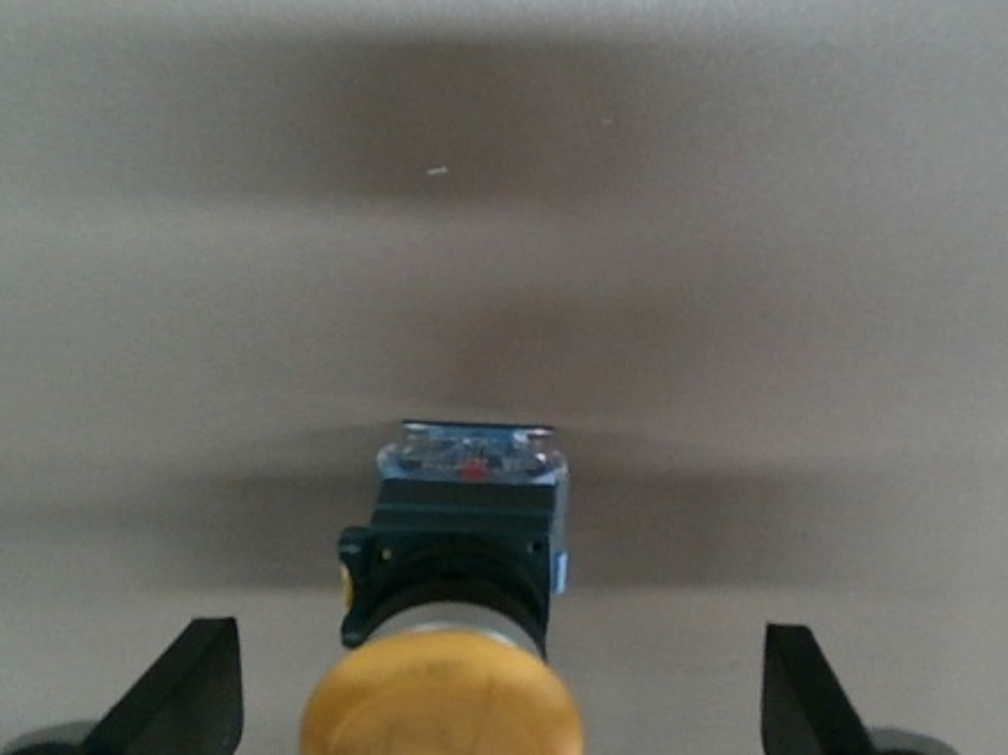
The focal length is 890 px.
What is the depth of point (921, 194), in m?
0.171
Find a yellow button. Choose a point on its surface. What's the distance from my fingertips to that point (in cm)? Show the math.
Where the fingertips would meet: at (511, 647), depth ≈ 16.4 cm
Yellow button: at (443, 735), depth ≈ 11.7 cm
Forward = object depth - fingertip depth = 11.7 - 16.4 = -4.7 cm
Right of the fingertips ≈ -0.6 cm
Down from the fingertips ≈ -0.5 cm
Total distance = √(forward² + right² + down²) = √((-4.7)² + (-0.6)² + (-0.5)²) = 4.8 cm
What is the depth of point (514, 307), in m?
0.176
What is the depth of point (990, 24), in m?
0.162
